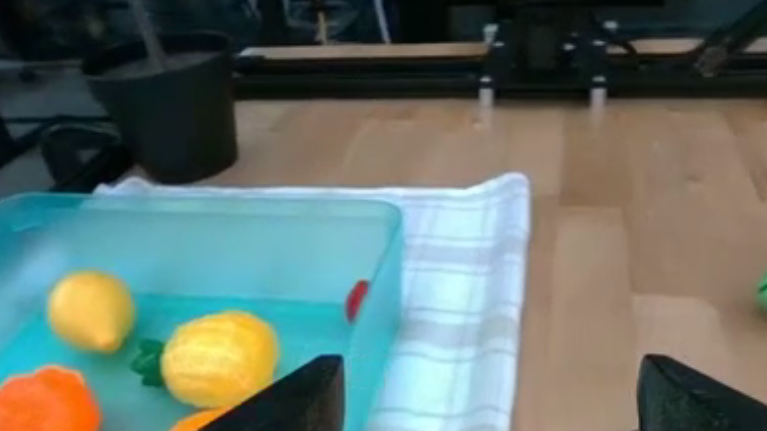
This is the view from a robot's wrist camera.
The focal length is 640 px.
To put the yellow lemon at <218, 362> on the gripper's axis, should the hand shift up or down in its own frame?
Go down.
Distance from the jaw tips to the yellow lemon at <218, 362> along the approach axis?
Looks like 168 mm.
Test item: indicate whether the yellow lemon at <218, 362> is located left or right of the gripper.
Hmm, left.
